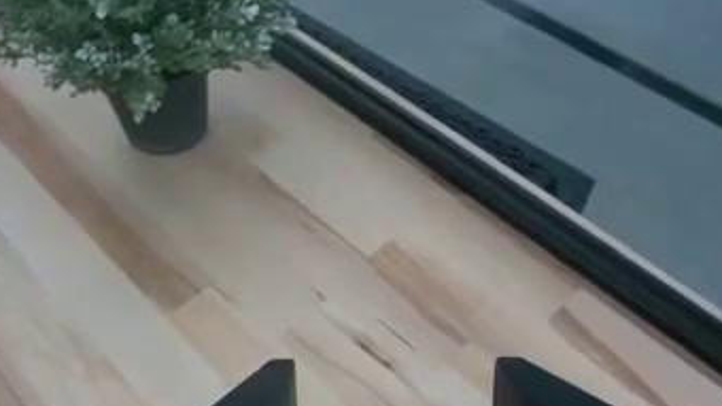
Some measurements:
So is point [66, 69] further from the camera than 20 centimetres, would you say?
yep
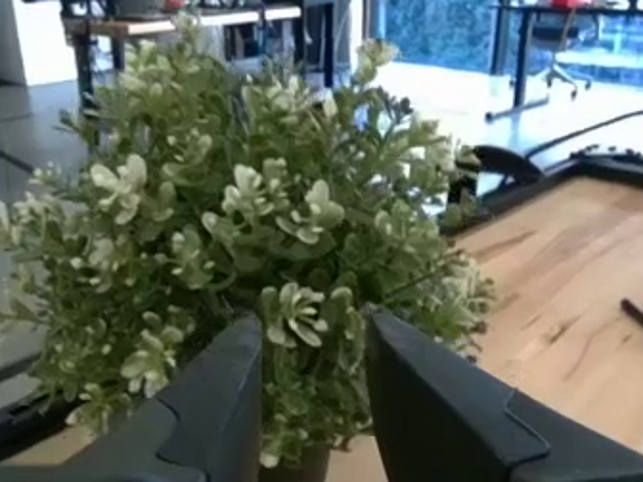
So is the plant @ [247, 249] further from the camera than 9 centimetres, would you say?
yep
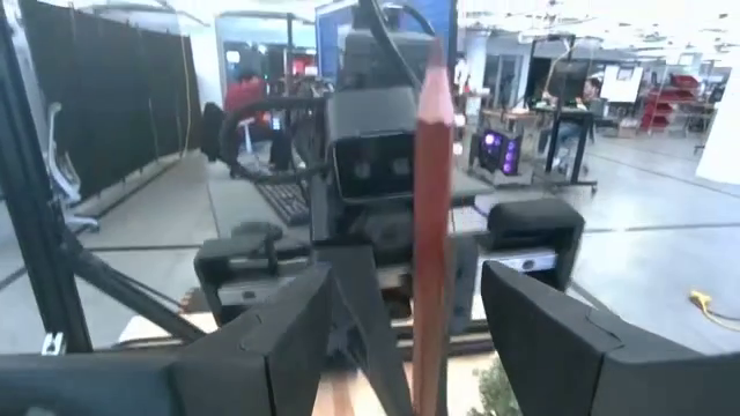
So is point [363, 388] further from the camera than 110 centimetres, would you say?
nope
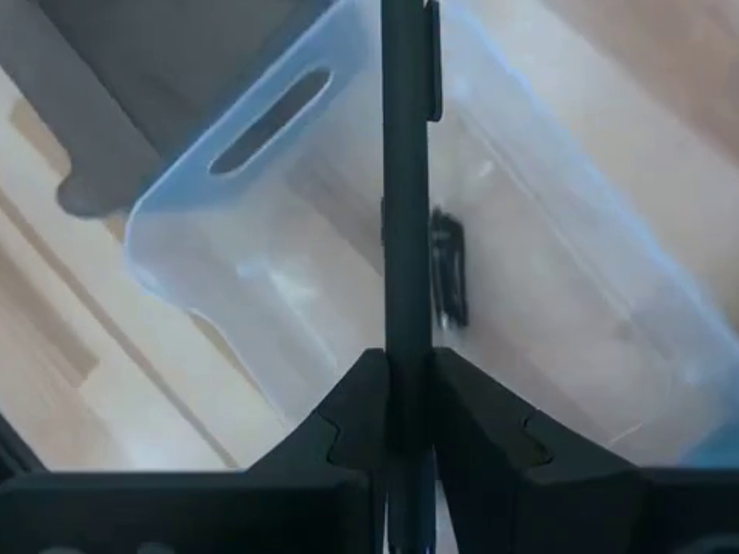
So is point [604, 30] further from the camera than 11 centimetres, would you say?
yep
